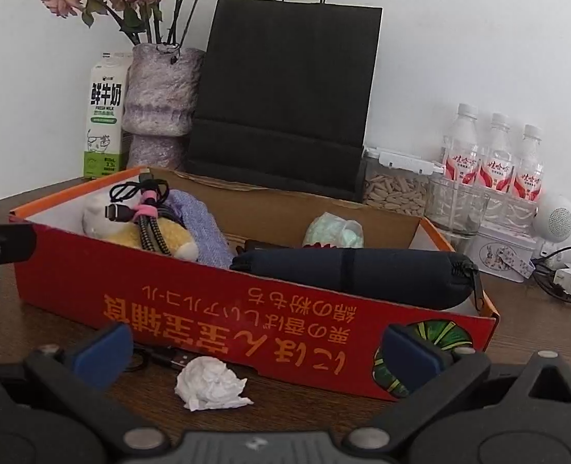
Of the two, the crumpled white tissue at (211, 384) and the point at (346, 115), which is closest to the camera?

The crumpled white tissue at (211, 384).

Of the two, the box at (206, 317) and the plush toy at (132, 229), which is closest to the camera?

The box.

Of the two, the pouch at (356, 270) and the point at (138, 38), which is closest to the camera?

The pouch at (356, 270).

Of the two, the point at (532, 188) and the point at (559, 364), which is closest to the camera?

The point at (559, 364).

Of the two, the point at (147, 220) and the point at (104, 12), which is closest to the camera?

The point at (147, 220).

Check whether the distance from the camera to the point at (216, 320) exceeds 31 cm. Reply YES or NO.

NO.

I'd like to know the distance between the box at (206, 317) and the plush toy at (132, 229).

Around 9.8 cm.

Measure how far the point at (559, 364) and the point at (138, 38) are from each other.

Around 67.1 cm.

